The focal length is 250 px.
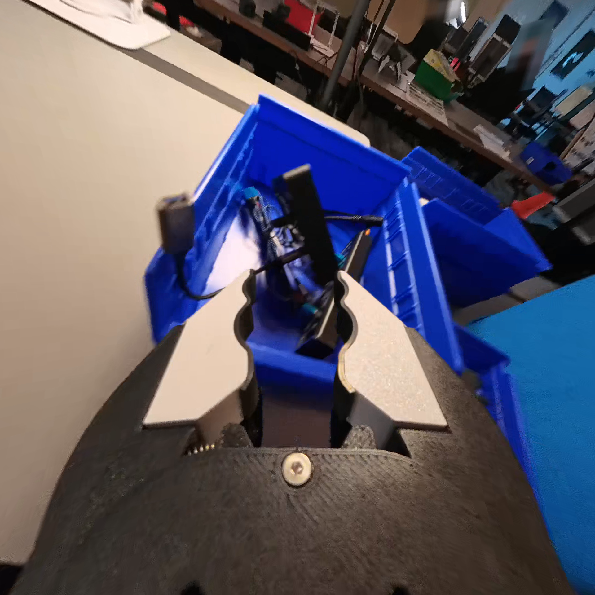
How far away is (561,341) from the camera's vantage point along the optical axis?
0.35 metres

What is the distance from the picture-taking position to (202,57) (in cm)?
49.8

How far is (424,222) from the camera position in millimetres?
272

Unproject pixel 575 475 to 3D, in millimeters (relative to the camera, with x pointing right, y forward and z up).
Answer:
(309, 277, -197)

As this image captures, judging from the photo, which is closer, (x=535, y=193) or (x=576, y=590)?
(x=576, y=590)

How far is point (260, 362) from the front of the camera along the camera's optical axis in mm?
178

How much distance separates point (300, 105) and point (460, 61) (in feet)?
11.62

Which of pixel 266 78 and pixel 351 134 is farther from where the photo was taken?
pixel 266 78

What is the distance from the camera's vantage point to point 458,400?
0.229 ft

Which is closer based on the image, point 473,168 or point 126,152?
point 126,152

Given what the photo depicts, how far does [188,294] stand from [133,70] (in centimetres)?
44.9

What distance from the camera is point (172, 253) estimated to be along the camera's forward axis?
0.440 feet

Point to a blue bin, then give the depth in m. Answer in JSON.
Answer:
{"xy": [325, 154], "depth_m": 0.327}

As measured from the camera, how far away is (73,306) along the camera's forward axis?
0.661 feet

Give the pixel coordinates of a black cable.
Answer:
[185, 288]

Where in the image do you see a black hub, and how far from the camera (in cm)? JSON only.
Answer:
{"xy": [307, 222], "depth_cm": 21.8}

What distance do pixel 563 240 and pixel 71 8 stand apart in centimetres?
192.8

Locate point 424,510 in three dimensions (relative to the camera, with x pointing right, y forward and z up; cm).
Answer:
(2.3, 4.6, -3.9)

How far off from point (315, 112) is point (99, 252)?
1.802 ft

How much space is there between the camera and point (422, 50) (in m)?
2.16
